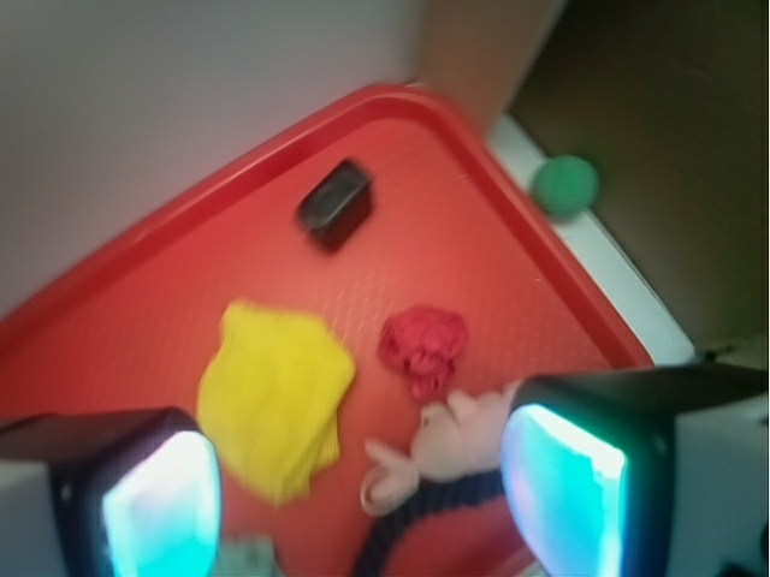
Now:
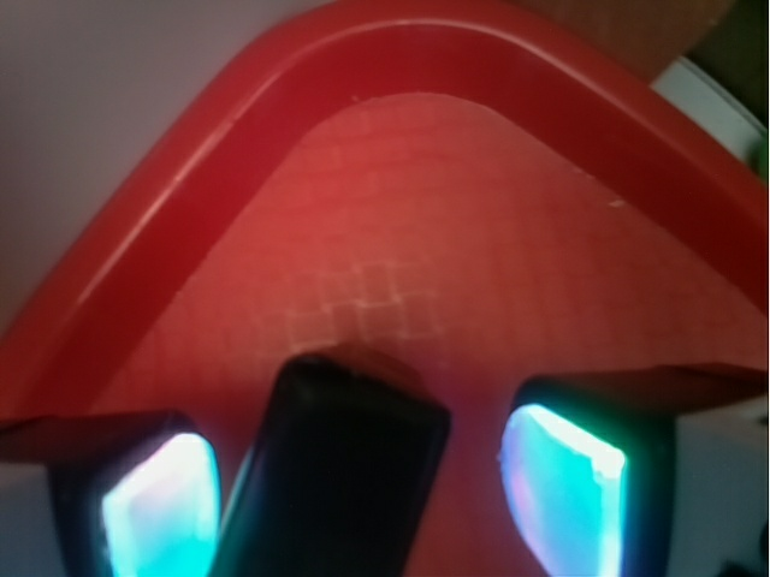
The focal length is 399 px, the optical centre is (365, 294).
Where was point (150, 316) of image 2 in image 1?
[293, 163]
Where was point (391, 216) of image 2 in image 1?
[382, 158]
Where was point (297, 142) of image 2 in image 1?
[360, 124]
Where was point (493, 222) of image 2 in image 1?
[416, 170]
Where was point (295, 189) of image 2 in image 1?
[354, 139]
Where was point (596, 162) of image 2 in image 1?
[458, 161]
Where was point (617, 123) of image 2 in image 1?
[464, 147]
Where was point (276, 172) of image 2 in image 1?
[349, 132]
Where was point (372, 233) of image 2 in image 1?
[374, 161]
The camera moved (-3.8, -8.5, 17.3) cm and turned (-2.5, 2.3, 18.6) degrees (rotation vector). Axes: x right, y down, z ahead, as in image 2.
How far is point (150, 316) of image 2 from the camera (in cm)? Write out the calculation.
Same point in image 1: (293, 163)
Lens distortion: small
Corrected for the turn = (293, 163) rotated by (2.5, -2.3, -18.6) degrees = (234, 176)
Disparity in y = 176 − 316 = -140 px
Pixels from centre = 176 − 294 = -118 px
Depth = (focal length × move down − pixels from centre × move ahead) ÷ disparity = (399 × (-8.5) − (-118) × 17.3) ÷ (-140) = (-3391.5 − (-2041.4)) ÷ (-140) = -1350.1 ÷ (-140) = 9.6 cm
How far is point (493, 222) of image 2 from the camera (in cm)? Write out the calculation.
Same point in image 1: (416, 170)
Lens distortion: small
Corrected for the turn = (416, 170) rotated by (2.5, -2.3, -18.6) degrees = (355, 144)
Disparity in x = 355 − 493 = -138 px
Pixels from centre = 355 − 365 = -10 px
Depth = (focal length × move right − pixels from centre × move ahead) ÷ disparity = (399 × (-3.8) − (-10) × 17.3) ÷ (-138) = (-1516.2 − (-173)) ÷ (-138) = -1343.2 ÷ (-138) = 9.7 cm
